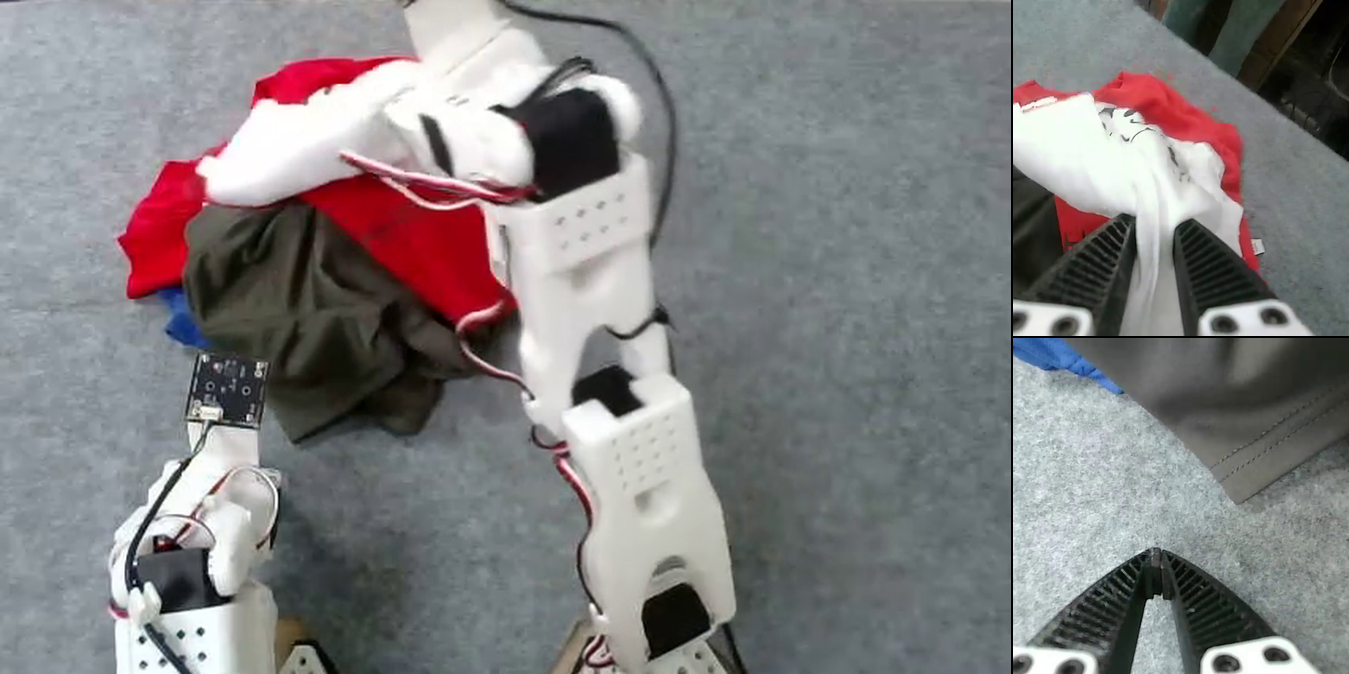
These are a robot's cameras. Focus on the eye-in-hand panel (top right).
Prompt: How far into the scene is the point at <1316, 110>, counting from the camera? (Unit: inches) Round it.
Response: 51

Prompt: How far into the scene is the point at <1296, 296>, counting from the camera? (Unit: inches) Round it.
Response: 13

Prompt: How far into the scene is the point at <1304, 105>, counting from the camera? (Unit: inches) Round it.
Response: 51

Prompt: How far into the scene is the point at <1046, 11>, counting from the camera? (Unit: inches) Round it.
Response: 15

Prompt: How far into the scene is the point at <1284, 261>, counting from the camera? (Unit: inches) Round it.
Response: 13

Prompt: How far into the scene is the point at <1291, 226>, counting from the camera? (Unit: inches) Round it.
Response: 14

